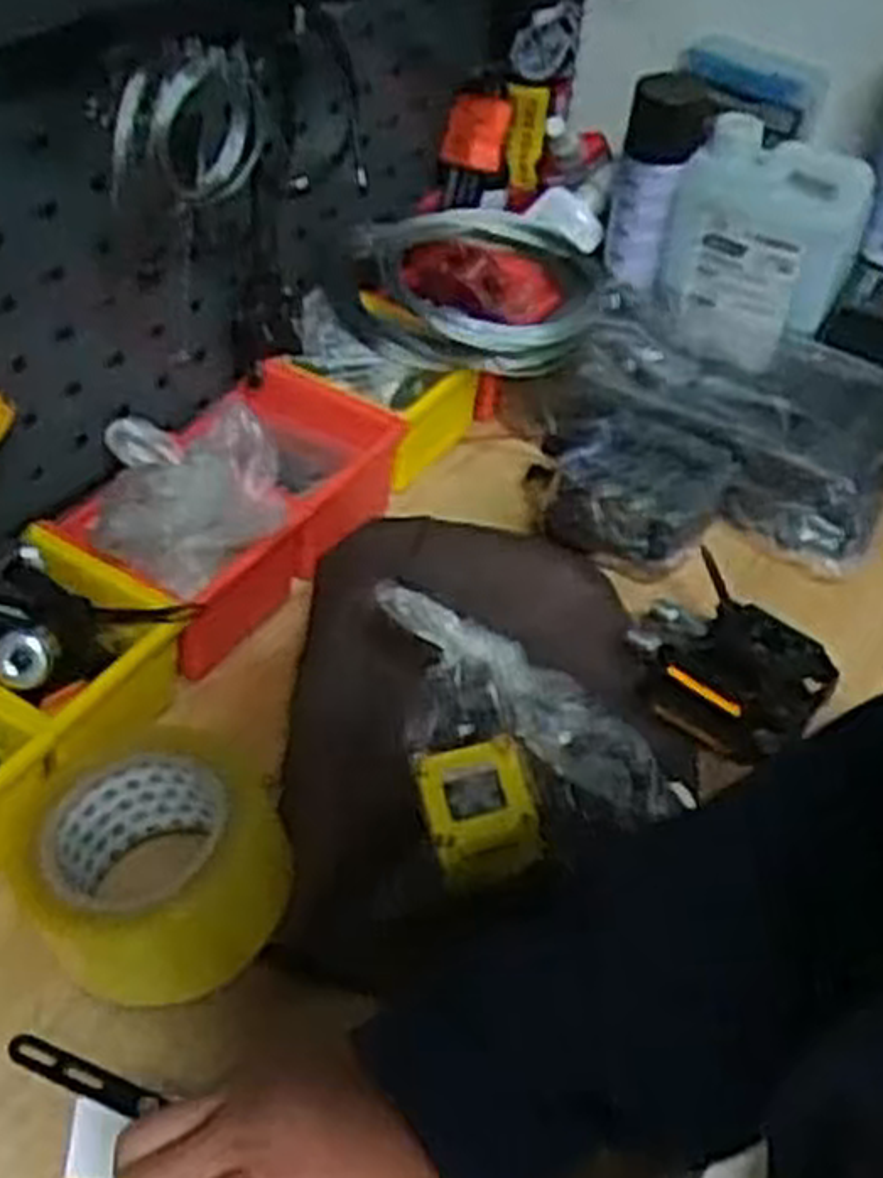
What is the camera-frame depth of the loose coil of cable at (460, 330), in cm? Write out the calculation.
Edge pixels: (343, 255), (605, 287)
True span across the line of sight ≈ 18.0 cm
Span in the image = √((605 - 343)² + (287 - 255)²) = 264 px
Focal length ≈ 1340 px
Depth = focal length × true span / span in the image = 1340 × 18.0 / 264 = 91.4 cm
